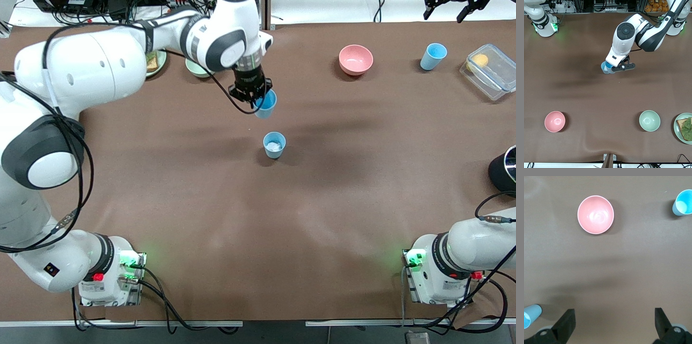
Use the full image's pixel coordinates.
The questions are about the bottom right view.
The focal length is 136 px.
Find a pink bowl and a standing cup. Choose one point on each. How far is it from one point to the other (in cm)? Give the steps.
Pink bowl: at (595, 214), depth: about 51.3 cm
Standing cup: at (686, 202), depth: about 48.5 cm
Gap in the image plane: about 33.3 cm
Depth gap = 51.3 - 48.5 = 2.8 cm
Straight-line distance = sqrt(gap in the image plane^2 + depth gap^2) = sqrt(33.3^2 + 2.8^2) = 33.4 cm
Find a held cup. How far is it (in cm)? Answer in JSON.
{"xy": [526, 316], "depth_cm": 57.2}
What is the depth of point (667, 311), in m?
0.560
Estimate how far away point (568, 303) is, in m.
0.595
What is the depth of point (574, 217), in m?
0.536
